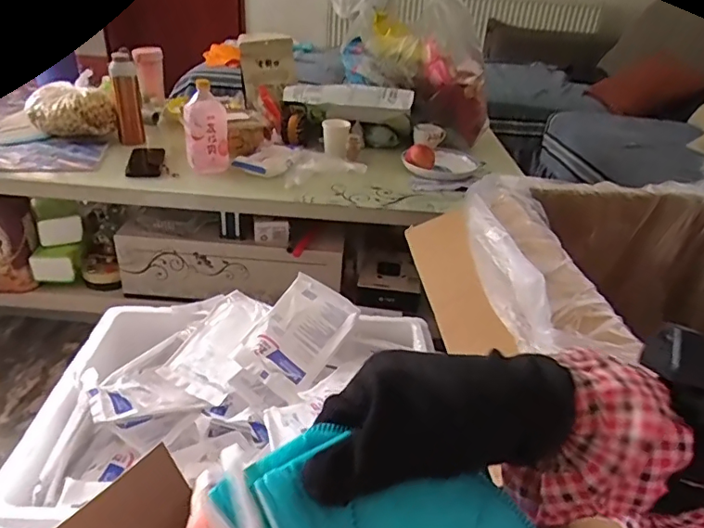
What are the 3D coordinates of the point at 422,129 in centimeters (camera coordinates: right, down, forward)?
(18.1, -34.5, 132.6)

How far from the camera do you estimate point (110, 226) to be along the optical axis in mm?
1247

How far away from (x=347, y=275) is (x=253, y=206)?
302 mm

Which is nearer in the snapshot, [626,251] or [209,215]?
[626,251]

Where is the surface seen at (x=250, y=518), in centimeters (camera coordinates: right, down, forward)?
(-4.4, 10.9, 22.2)

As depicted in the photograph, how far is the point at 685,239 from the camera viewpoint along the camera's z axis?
95.6 centimetres

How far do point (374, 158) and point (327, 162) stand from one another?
120 mm

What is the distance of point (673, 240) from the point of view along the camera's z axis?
0.958 m

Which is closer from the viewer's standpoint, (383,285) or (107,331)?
(107,331)

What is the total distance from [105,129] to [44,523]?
3.181 feet

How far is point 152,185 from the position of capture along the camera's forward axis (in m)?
1.153

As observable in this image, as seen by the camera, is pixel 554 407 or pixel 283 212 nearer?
pixel 554 407

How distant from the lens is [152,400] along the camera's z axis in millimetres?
727

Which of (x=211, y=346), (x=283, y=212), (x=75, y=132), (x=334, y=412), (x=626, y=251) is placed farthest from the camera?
(x=75, y=132)

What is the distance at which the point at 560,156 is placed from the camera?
1803 millimetres

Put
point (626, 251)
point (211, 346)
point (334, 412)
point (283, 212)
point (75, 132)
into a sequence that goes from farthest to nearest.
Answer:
point (75, 132) → point (283, 212) → point (626, 251) → point (211, 346) → point (334, 412)

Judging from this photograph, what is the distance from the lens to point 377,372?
0.262 m

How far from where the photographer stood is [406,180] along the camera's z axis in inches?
47.29

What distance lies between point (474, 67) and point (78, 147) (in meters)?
1.008

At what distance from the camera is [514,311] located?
59.4cm

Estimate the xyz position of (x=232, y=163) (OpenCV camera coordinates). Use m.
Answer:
(-0.274, -0.229, 1.182)

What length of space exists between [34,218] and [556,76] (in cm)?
193.9

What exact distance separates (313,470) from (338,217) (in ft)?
3.052
